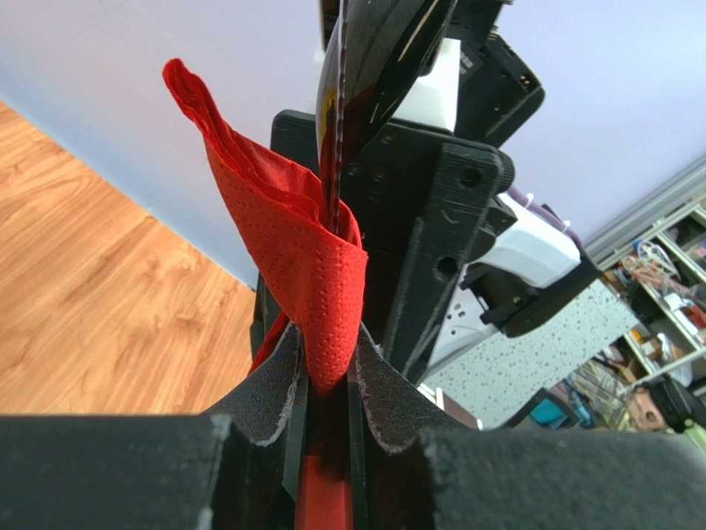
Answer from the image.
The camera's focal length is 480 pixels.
<question>Estimate depth: the red paper napkin at pixel 296,232. Give it in cm.</question>
<answer>11.0</answer>
<question>Kindly provide the distance between the red paper napkin at pixel 296,232 and point 53,43. Give it in cm.</question>
<answer>82.2</answer>
<question>If I drew a straight line from point 420,345 to point 682,332, how long would it be, in cm?</question>
<answer>477.4</answer>
<question>Is point 420,345 more remote from the camera than point 311,465?</question>
<answer>yes</answer>
<question>I want to know how far point 235,111 is from the camera. Give it in cm.</question>
<answer>74.7</answer>
<question>From the camera, how far is point 662,266, in cm?</question>
<answer>443.8</answer>
<question>By what amount is point 682,332 deeper than point 610,244, in cm?</question>
<answer>324.9</answer>
<question>Give me the depth of point 53,43. Give it in cm.</question>
<answer>71.1</answer>
